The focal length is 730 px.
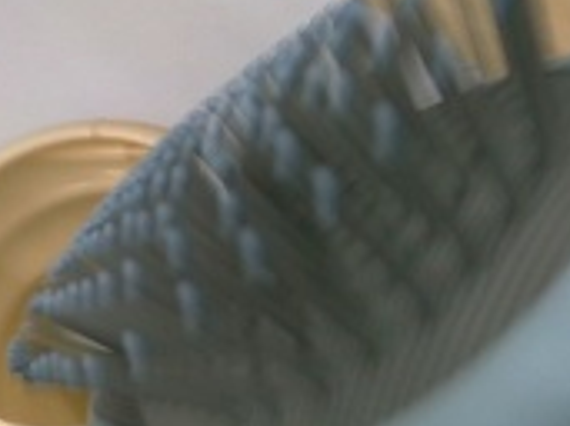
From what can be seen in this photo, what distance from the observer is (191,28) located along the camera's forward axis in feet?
1.112

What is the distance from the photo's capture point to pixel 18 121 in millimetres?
314

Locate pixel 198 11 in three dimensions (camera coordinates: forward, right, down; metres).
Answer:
(0.344, -0.041, -0.095)

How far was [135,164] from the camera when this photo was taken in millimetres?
172

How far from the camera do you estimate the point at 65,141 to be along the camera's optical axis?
7.34 inches

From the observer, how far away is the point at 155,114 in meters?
0.314

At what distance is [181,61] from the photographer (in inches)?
12.95

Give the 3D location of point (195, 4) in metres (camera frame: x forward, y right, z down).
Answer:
(0.347, -0.043, -0.099)

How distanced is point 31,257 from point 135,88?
14.0 centimetres

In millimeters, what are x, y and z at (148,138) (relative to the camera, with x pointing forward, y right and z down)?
(188, -36, -20)

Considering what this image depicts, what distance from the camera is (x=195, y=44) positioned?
13.16 inches

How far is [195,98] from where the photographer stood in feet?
1.045

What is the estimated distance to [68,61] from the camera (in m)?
0.331
